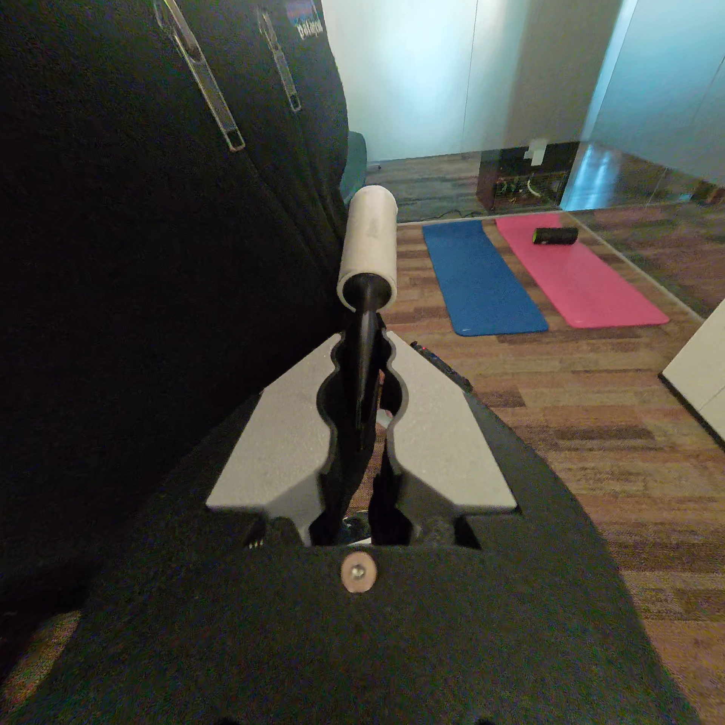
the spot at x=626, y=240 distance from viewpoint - 2.72 m
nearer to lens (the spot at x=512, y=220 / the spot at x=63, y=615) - the spot at x=63, y=615
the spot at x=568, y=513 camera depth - 0.06 m
